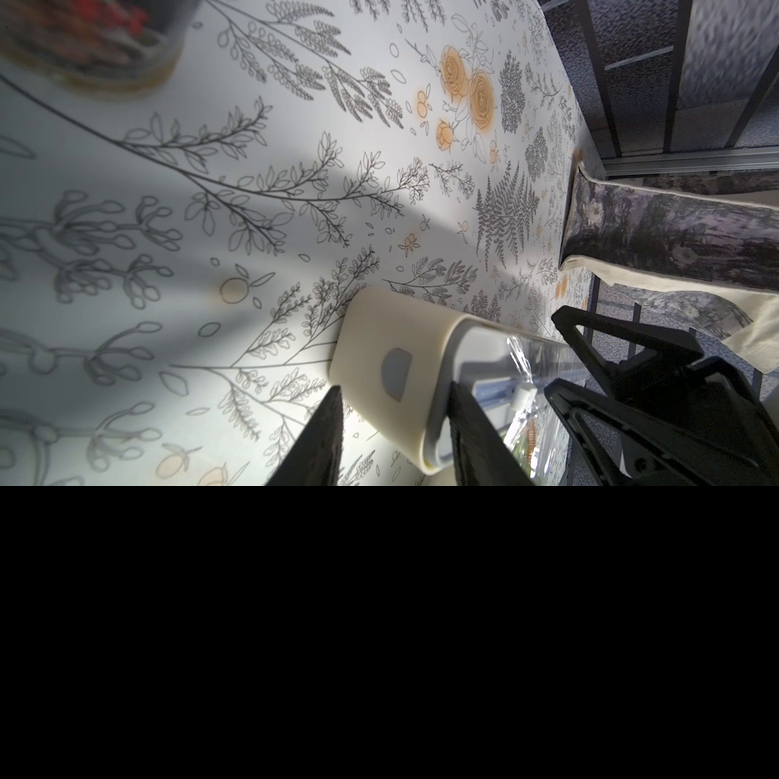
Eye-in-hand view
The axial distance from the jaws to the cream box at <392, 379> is 0.009 metres.
